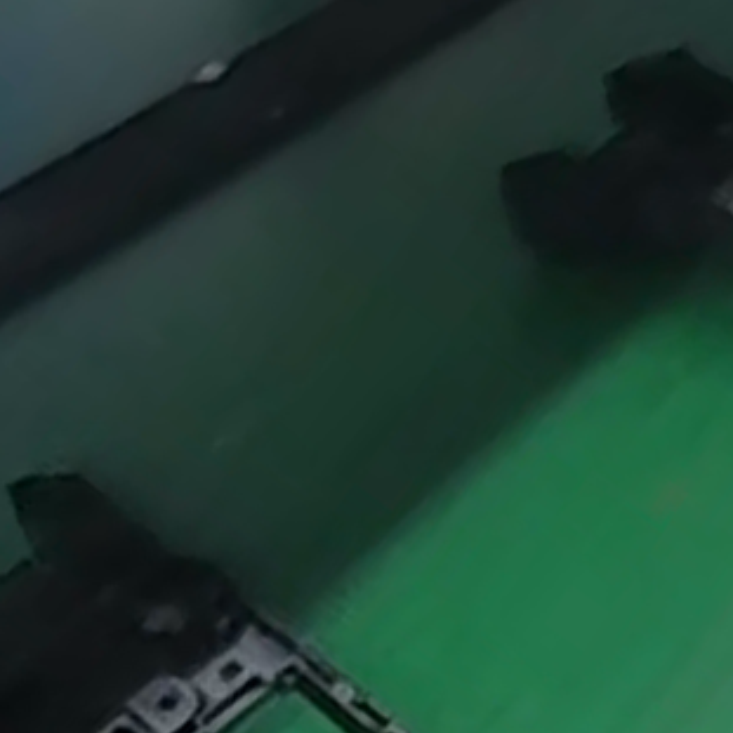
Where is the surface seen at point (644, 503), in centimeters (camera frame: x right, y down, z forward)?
(7.4, 3.6, 48.3)

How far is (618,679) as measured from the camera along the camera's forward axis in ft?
1.431

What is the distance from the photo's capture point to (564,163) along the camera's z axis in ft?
1.759

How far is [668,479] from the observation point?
490mm

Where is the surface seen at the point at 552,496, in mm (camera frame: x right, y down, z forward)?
(51, 35, 495)

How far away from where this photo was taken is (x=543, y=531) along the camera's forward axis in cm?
48.4

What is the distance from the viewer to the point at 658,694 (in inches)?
16.89

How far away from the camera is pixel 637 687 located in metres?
0.432

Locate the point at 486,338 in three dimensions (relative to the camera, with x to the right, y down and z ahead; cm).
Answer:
(4.0, -0.9, 61.6)

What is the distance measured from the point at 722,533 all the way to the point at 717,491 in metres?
0.017

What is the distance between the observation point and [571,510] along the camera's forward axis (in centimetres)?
48.8

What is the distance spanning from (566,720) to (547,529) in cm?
6.9

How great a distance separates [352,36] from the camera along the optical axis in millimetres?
675

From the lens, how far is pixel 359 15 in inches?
26.73
